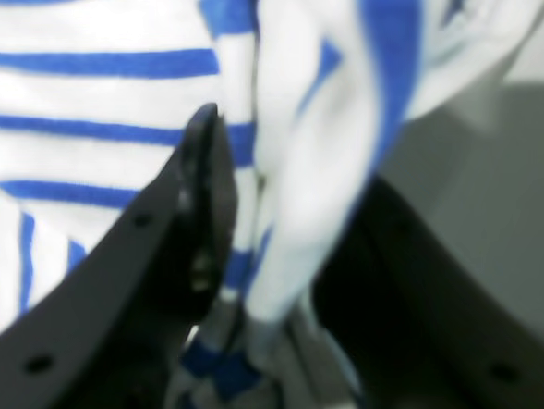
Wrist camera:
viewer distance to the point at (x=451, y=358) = 59 millimeters
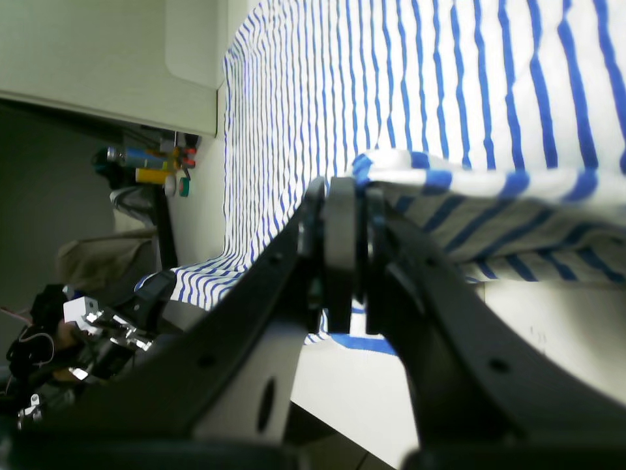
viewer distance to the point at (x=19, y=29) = 631 millimeters
